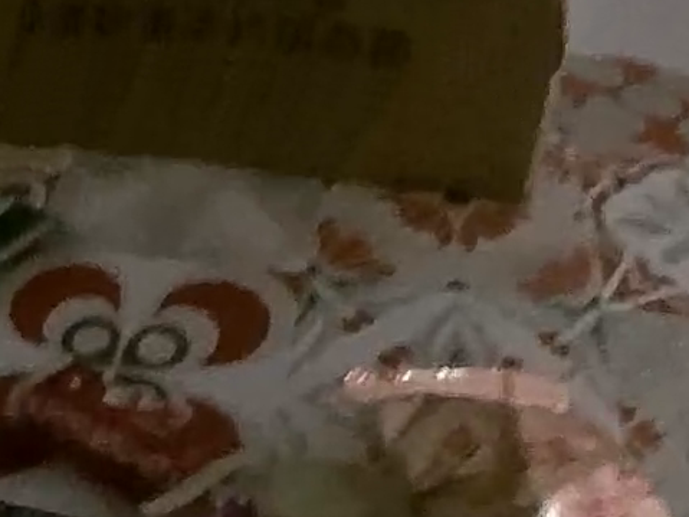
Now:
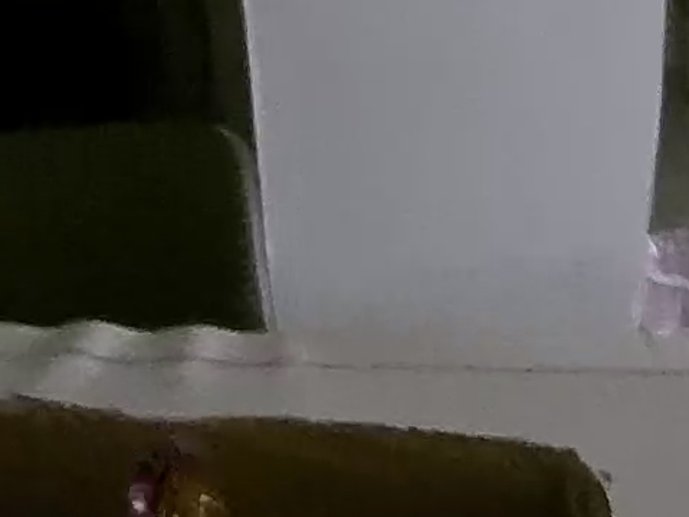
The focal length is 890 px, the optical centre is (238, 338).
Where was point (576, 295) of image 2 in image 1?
hidden
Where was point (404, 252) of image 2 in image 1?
out of view
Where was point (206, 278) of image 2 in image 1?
out of view
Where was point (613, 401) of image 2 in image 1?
out of view
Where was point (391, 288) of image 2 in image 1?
out of view
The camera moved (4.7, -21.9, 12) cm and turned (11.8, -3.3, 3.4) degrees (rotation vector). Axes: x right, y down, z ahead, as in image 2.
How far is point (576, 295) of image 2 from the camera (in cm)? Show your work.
In image 1: hidden, so can't triangulate
Depth by eye ≈ 133.8 cm
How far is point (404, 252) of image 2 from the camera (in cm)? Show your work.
In image 1: out of view, so can't triangulate
Depth by eye ≈ 134.9 cm
